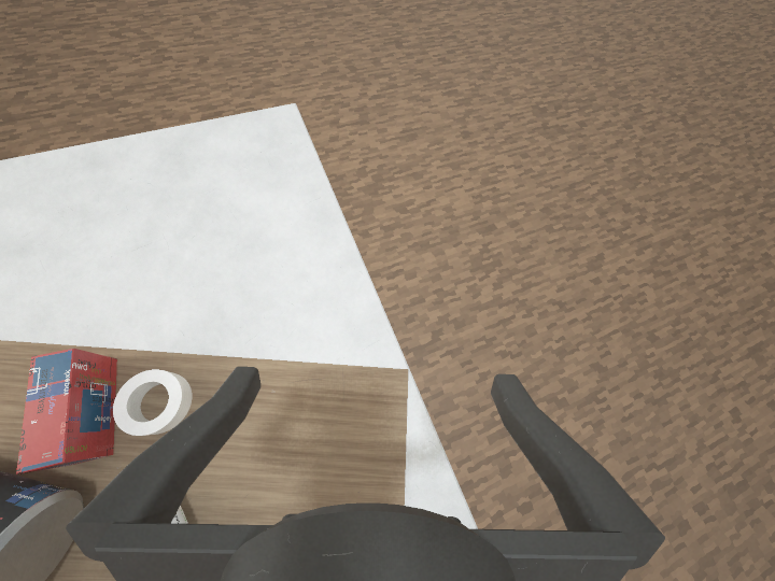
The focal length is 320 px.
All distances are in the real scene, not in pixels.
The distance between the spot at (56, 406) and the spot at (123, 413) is 4 centimeters.
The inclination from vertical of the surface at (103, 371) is 0°.
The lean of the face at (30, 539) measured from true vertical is 0°.
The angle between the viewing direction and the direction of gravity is 22°.
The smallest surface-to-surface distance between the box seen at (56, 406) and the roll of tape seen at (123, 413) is 1 centimeter.
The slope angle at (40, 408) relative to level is 0°.
